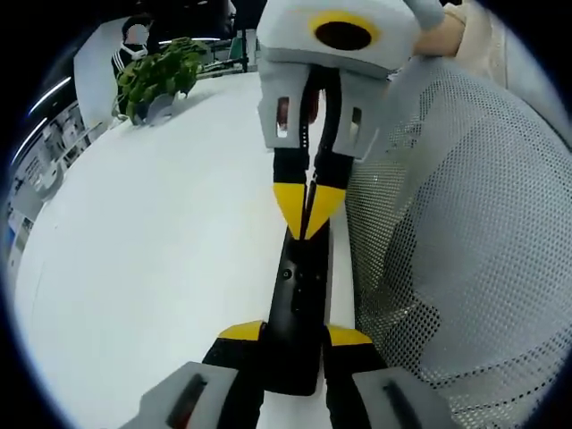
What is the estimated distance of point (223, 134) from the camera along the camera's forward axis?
0.302 meters

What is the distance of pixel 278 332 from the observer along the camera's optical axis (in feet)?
0.347

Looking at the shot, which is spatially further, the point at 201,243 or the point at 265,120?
the point at 201,243

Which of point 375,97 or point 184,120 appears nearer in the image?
point 375,97

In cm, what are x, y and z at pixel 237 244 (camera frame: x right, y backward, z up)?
(-5.3, -16.7, -1.4)

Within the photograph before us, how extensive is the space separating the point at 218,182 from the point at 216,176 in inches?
0.58

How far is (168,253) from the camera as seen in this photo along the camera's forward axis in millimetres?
155

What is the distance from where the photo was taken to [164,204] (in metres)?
0.193

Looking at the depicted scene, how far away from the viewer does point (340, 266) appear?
6.12 inches

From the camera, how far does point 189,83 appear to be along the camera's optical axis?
1.401 feet

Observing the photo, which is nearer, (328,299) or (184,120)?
(328,299)

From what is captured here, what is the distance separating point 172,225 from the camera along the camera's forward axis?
0.175m

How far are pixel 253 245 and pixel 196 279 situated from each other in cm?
6.1

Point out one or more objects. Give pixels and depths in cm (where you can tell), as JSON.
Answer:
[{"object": "slim black remote control", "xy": [298, 309], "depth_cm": 11.8}, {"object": "green plant", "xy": [156, 77]}, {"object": "white table", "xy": [152, 259], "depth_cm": 14.8}]

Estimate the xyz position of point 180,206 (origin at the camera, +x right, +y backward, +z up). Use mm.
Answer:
(-136, -192, 28)

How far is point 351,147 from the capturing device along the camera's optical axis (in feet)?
0.348

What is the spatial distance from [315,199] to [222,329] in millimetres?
117

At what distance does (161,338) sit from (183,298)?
44 millimetres
